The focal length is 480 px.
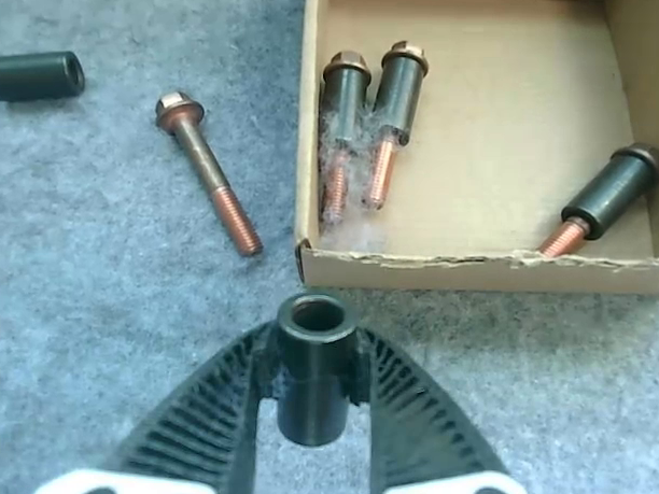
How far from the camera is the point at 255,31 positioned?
0.758ft

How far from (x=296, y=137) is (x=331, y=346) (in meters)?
0.128

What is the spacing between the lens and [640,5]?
0.212 meters

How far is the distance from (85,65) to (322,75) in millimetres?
109

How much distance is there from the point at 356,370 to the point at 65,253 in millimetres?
138

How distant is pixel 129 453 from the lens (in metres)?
0.081

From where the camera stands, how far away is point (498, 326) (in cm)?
18.8

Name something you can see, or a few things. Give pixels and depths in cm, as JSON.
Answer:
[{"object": "loose sleeve", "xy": [32, 74], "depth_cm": 20.3}, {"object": "cardboard box", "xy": [306, 149], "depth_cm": 15.3}]

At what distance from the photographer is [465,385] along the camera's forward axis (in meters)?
0.180

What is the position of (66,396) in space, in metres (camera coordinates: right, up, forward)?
(-0.093, -0.053, 0.175)

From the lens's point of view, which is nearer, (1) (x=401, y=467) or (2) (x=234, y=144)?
(1) (x=401, y=467)

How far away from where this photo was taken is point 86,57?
8.78 inches

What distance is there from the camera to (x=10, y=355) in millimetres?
179

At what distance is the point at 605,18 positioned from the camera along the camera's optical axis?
0.778 feet

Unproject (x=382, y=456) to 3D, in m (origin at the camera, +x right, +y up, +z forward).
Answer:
(0.009, -0.036, 0.084)

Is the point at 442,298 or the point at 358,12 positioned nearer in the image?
the point at 442,298

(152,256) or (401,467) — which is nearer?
(401,467)

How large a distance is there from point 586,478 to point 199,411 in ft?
0.489
